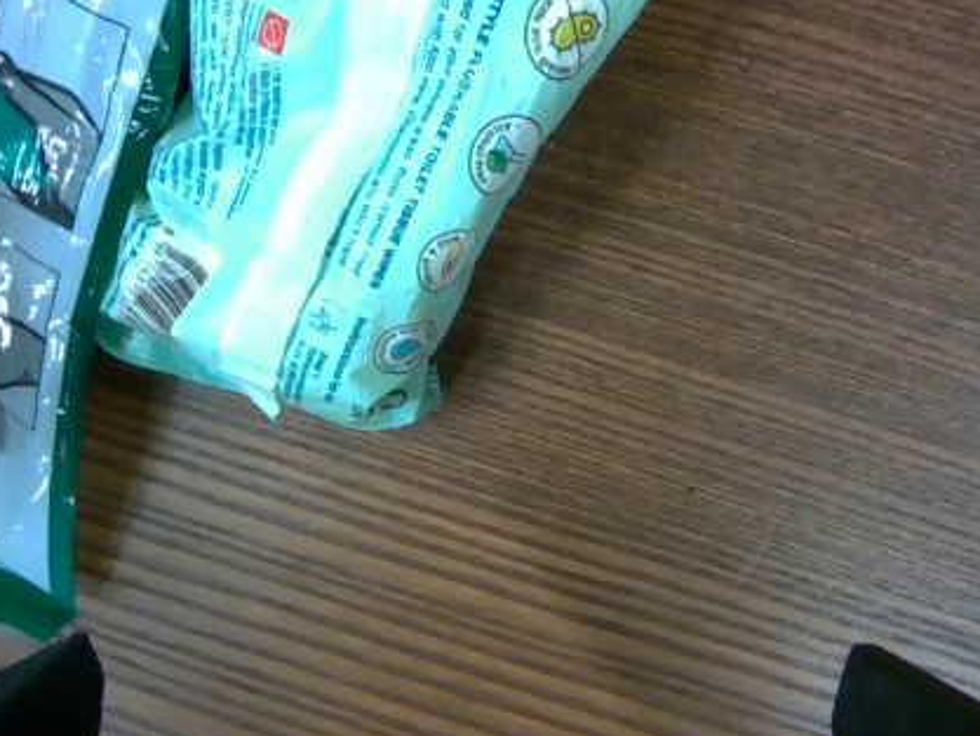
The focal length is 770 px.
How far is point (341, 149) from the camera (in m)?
0.121
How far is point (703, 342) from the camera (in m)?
0.154
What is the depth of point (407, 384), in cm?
14.6
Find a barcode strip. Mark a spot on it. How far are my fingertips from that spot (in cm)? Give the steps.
Where the fingertips would meet: pixel (466, 680), depth ≈ 9.5 cm
Barcode strip: pixel (158, 295), depth ≈ 14.2 cm
Ahead = object depth - fingertip depth = 14.2 - 9.5 = 4.7 cm
Right of the fingertips ≈ -5.8 cm
Down from the fingertips ≈ -5.4 cm
Distance = sqrt(ahead^2 + right^2 + down^2) = sqrt(4.7^2 + (-5.8)^2 + (-5.4)^2) = 9.2 cm
